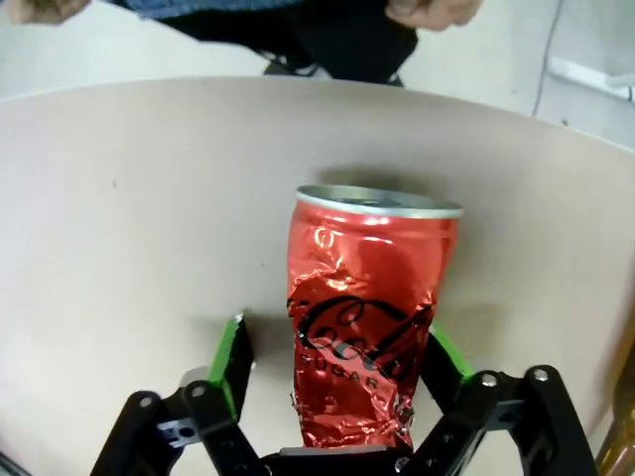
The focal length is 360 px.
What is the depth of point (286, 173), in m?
0.135
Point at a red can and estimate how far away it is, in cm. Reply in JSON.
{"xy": [371, 250], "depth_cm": 8.9}
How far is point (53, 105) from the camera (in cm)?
13.8
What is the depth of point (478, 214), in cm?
13.1
